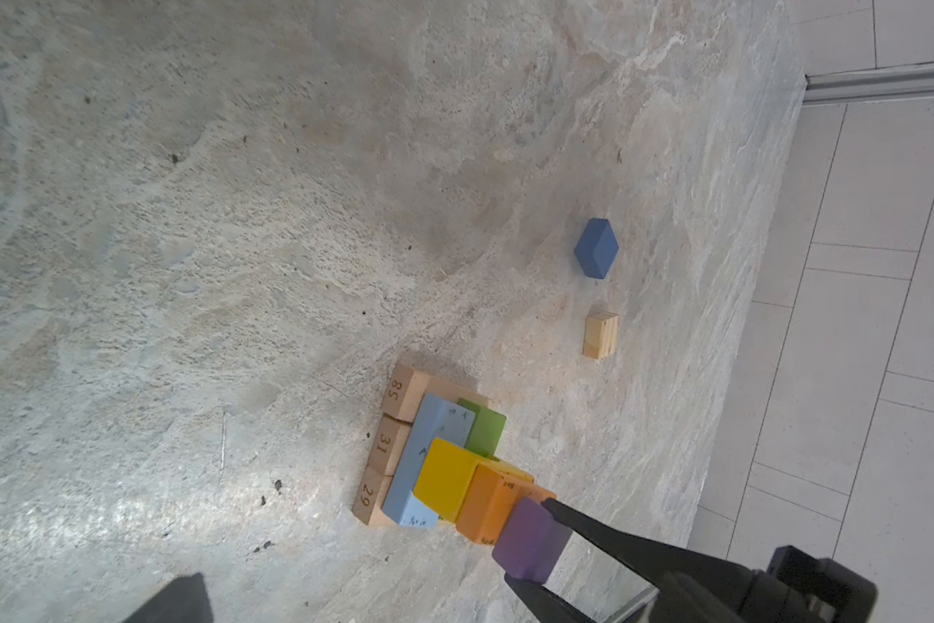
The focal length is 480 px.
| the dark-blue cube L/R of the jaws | right |
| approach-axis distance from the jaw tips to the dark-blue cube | 27.0 centimetres |
